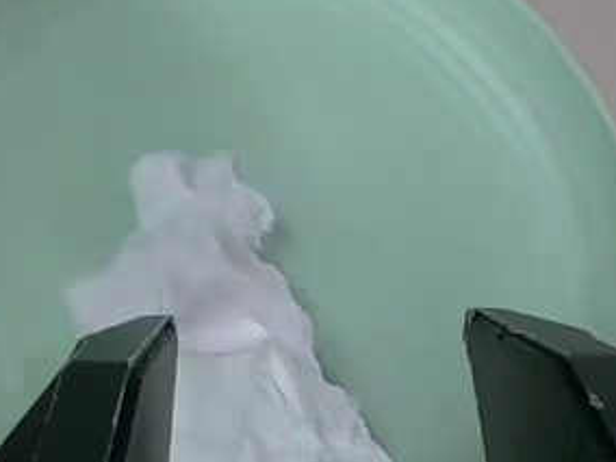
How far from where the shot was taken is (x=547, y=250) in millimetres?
240

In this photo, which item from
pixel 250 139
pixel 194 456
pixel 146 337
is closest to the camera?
pixel 146 337

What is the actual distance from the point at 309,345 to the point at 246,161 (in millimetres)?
51

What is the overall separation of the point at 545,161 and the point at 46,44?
14.0cm

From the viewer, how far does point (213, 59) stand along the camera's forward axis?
8.67 inches

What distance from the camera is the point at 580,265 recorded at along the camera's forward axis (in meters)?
0.239

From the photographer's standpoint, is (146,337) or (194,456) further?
(194,456)

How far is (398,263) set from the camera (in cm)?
22.0

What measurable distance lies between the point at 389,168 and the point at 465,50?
1.74 inches

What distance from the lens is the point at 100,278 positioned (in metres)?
0.180

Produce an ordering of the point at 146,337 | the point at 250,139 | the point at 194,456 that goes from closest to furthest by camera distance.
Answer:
the point at 146,337 < the point at 194,456 < the point at 250,139

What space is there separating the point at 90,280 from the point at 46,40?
60 mm

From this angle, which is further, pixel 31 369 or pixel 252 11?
pixel 252 11

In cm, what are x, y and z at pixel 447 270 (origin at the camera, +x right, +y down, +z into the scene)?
(3.6, 1.0, 22.7)

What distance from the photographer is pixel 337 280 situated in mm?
209

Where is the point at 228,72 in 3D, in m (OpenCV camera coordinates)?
(-0.021, -0.041, 0.221)

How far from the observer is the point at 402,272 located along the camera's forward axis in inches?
8.64

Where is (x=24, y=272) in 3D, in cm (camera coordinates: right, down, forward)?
(-5.9, 0.9, 17.4)

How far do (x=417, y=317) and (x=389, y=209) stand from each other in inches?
1.17

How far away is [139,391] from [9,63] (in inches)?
5.35

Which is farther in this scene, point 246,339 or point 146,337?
point 246,339

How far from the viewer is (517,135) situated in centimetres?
24.8

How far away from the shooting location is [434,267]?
0.225m
